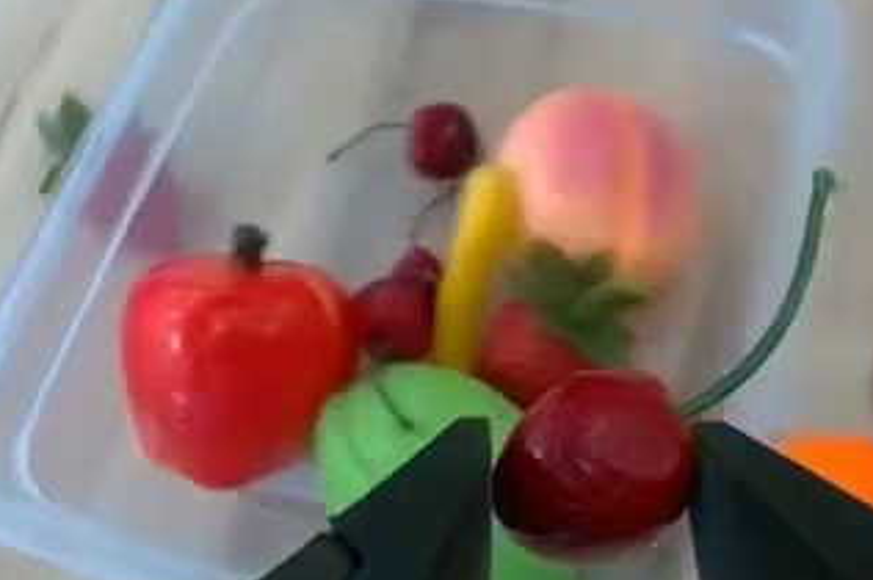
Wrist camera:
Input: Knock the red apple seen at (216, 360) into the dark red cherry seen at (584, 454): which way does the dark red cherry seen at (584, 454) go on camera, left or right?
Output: right
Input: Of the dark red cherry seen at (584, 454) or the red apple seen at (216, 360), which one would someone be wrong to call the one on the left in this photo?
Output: the dark red cherry
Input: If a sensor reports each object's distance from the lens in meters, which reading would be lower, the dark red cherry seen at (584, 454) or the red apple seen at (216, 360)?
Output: the dark red cherry
